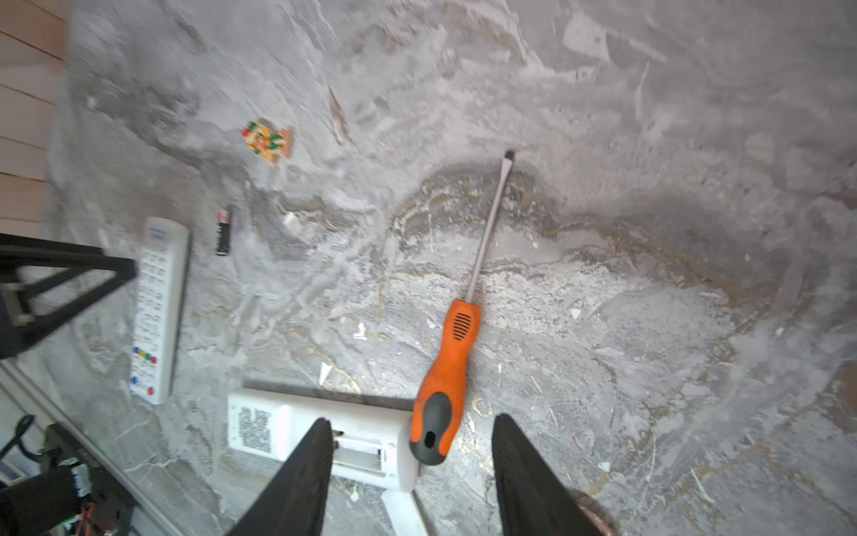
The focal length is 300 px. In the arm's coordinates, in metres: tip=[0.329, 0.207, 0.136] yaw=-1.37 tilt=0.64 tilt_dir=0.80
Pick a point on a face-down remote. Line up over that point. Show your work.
Face-down remote: pixel (278, 425)
Spot straight below the gripper: (468, 355)
Offset right in the image ~ -0.157 m
Offset up in the image ~ -0.067 m
Image right, in the arm's axes = (cos(yaw), sin(yaw)) = (cos(-1.37), sin(-1.37)) = (0.199, -0.980)
Image up, in the arm's axes = (-sin(yaw), cos(yaw)) = (0.980, 0.199)
Move = offset right * image right + offset up * image up = -0.157 * (0.199, -0.980) + (-0.067) * (0.980, 0.199) = (-0.097, 0.141) m
New position = tip + move = (0.329, 0.207) + (-0.097, 0.141) = (0.232, 0.348) m
Distance to move = sqrt((-0.097)**2 + 0.141**2) = 0.171 m
Lined up before the move (within 0.02 m)? 0.171 >= 0.02, so no
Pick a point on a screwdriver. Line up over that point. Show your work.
Screwdriver: pixel (447, 371)
Spot straight below the gripper: (468, 355)
Offset right in the image ~ -0.012 m
Offset up in the image ~ -0.010 m
Image right, in the arm's axes = (cos(yaw), sin(yaw)) = (cos(-1.37), sin(-1.37)) = (0.199, -0.980)
Image up, in the arm's axes = (-sin(yaw), cos(yaw)) = (0.980, 0.199)
Move = offset right * image right + offset up * image up = -0.012 * (0.199, -0.980) + (-0.010) * (0.980, 0.199) = (-0.012, 0.010) m
New position = tip + move = (0.329, 0.207) + (-0.012, 0.010) = (0.317, 0.217) m
Distance to move = sqrt((-0.012)**2 + 0.010**2) = 0.016 m
Lined up before the move (within 0.02 m)? 0.016 < 0.02, so yes
